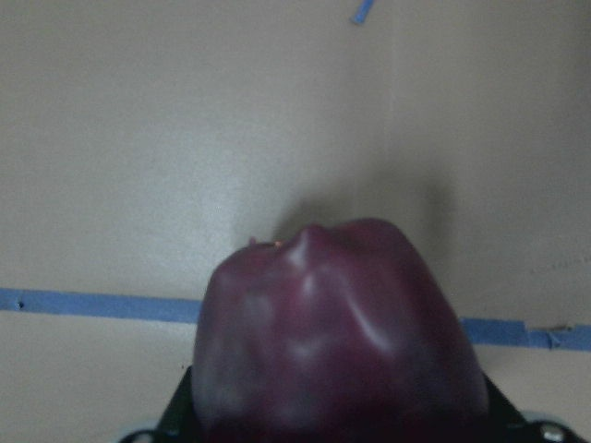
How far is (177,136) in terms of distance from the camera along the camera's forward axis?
145 mm

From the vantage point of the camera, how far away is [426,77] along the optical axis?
0.426 feet

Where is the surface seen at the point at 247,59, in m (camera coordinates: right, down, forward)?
(-0.017, -0.051, 0.136)

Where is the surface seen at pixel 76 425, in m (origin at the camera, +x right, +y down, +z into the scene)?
(-0.097, 0.089, 0.183)

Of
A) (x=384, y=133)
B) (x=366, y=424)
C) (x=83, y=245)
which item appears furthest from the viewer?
(x=83, y=245)

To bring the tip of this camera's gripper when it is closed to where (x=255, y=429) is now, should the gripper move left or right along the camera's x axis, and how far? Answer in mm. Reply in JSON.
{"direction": "left", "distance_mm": 23}

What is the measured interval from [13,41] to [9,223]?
0.067 m

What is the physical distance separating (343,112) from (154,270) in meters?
0.090

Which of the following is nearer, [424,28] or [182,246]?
[424,28]

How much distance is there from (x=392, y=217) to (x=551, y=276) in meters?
0.055

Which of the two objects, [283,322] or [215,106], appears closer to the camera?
[283,322]

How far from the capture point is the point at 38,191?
0.519 ft

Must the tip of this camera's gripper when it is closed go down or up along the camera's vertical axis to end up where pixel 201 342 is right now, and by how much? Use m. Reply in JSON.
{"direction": "up", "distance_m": 0.023}

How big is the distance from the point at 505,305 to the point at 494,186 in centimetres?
4.1

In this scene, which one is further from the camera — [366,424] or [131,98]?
[131,98]

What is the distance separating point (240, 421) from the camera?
11.3 cm

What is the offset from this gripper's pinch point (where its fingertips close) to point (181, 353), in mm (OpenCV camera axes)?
(-58, -7, 7)

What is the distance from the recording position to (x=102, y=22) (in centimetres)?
14.0

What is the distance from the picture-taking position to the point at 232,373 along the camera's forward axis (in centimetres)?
11.7

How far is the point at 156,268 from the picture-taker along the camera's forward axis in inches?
6.25

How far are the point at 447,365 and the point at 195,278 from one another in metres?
0.091

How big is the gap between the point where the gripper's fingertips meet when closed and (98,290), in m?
0.095

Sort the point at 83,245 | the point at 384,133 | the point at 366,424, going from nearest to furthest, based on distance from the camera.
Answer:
the point at 366,424 < the point at 384,133 < the point at 83,245

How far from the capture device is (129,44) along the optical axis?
0.140 metres

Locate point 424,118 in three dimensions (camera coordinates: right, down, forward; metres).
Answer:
(0.038, -0.031, 0.133)

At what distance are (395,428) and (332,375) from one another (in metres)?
0.020

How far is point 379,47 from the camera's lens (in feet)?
0.425
